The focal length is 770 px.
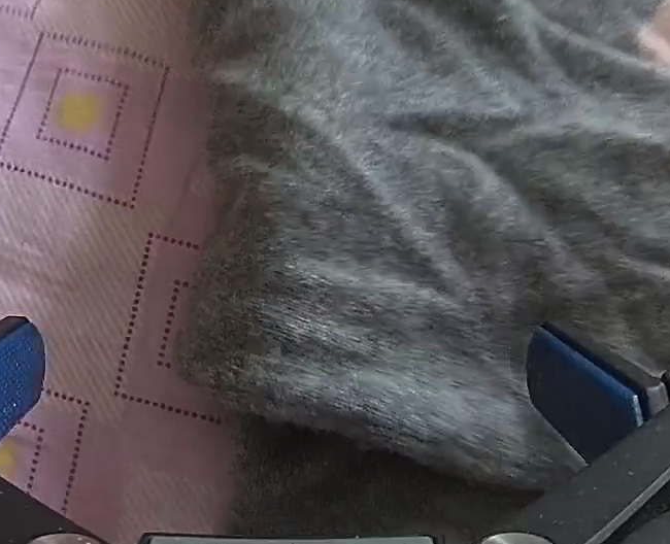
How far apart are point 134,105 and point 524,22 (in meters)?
0.103

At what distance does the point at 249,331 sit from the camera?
0.485 feet

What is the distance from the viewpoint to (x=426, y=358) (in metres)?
0.163

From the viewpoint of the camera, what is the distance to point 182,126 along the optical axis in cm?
18.0

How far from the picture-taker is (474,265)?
17.2 centimetres

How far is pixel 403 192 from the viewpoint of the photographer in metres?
0.168

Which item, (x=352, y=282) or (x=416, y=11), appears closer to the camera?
(x=352, y=282)

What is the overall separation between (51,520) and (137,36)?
0.474ft

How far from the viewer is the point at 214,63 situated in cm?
17.0

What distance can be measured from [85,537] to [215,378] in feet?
0.264

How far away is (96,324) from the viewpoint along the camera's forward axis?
165mm

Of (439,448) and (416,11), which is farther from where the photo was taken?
(416,11)

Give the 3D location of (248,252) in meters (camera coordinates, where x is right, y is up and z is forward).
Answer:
(-0.017, 0.004, 0.151)

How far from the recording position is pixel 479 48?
18.6 cm

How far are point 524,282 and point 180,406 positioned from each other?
82mm

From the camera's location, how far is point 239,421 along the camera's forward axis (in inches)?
6.34

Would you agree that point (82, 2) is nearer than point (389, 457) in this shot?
No

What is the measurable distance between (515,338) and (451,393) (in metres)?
0.021

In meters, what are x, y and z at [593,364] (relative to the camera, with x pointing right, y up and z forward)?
(0.042, -0.016, 0.120)

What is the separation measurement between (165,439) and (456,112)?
3.97 inches

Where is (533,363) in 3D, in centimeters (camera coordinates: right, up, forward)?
(3.7, -1.7, 13.9)
